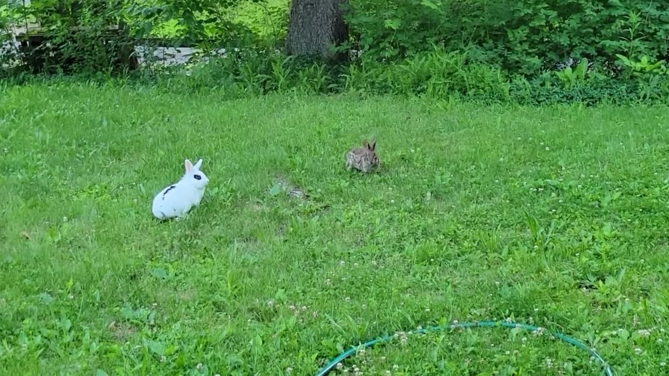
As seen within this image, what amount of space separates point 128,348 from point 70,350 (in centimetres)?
25

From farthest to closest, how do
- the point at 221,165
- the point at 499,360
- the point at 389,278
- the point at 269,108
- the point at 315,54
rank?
the point at 315,54, the point at 269,108, the point at 221,165, the point at 389,278, the point at 499,360

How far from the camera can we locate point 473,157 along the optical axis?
17.9 ft

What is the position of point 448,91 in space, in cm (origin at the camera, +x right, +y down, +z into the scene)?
(111, -94, 732)

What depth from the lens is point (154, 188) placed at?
503 cm

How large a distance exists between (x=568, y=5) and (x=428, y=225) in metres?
4.44

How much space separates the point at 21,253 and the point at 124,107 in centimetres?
312

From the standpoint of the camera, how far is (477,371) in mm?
2963

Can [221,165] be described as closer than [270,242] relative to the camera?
No

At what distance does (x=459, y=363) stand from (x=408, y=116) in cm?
390

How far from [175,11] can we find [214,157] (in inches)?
126

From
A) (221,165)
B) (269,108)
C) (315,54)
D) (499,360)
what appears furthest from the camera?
(315,54)

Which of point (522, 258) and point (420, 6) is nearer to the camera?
point (522, 258)

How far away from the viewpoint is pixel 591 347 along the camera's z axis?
307 cm

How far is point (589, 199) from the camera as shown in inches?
178

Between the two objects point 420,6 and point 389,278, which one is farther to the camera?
point 420,6

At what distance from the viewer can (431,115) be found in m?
6.70

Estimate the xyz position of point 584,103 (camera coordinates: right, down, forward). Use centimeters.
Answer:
(229, -77, 685)

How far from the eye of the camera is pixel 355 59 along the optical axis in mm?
8453

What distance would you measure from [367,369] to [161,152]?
3.20m

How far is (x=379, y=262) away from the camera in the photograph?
3.93 metres

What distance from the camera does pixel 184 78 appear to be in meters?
8.03

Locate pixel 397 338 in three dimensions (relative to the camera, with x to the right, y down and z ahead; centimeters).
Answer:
(27, 64, 318)
